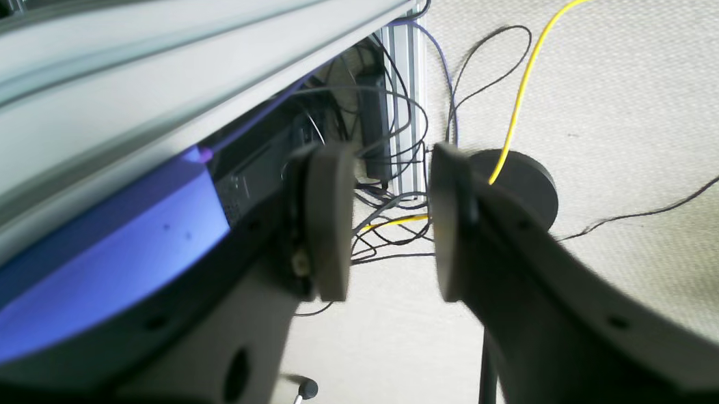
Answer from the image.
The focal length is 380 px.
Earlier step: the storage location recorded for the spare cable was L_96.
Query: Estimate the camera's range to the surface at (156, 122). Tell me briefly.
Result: The camera is 0.171 m from the surface at (156, 122).
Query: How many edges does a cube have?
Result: Twelve edges.
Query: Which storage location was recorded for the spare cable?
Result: L_96.
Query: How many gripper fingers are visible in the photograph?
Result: Two fingers.
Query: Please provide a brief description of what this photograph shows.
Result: Two dark gripper fingers are held over a pale, textured surface with tangled thin wires, a round black object, metal profiles and a blue object at the left.
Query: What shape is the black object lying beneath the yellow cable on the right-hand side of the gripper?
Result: It is round, like a flat disc.
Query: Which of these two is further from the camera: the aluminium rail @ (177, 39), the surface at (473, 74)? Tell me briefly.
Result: The farther one is the surface at (473, 74).
